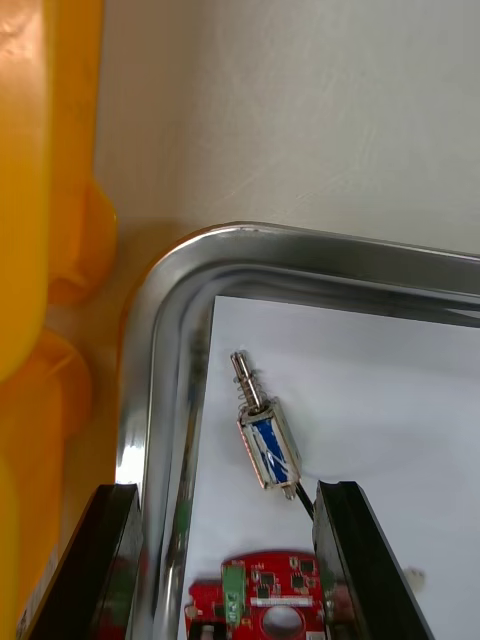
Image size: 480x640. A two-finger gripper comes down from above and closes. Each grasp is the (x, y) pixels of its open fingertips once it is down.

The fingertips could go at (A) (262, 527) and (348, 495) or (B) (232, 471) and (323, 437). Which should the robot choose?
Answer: B

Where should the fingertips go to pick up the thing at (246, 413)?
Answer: [[227, 461], [319, 430]]

